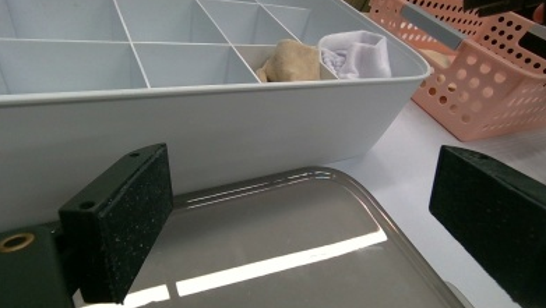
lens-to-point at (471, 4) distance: 30 cm.
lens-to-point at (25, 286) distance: 5 cm.
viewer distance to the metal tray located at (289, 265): 16 cm.
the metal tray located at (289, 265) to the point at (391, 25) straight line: 32 cm.
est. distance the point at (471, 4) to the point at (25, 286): 39 cm.
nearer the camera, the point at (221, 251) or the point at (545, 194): The point at (545, 194).
